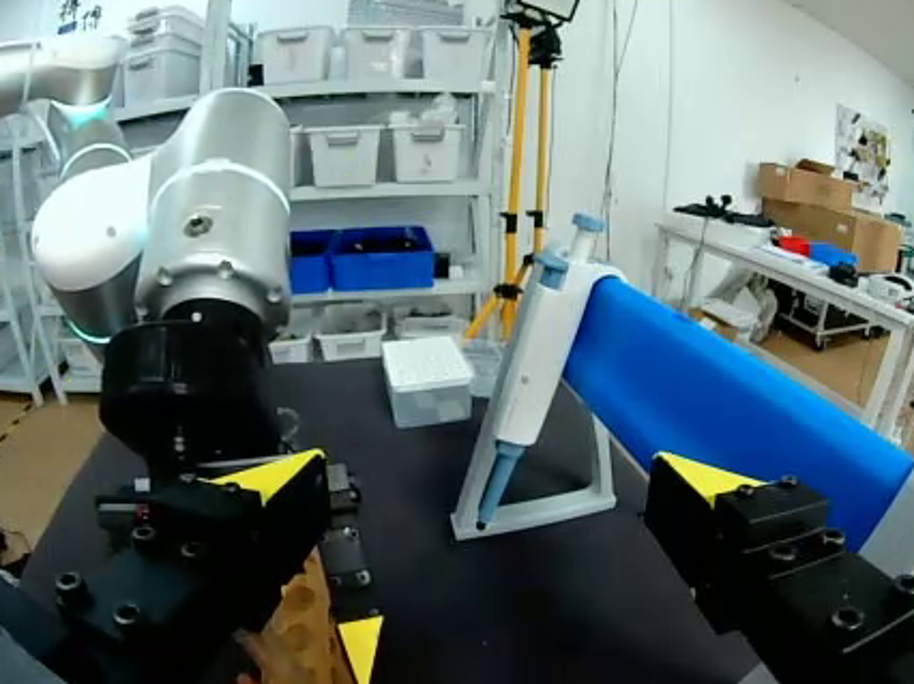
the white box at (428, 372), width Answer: 0.104 m
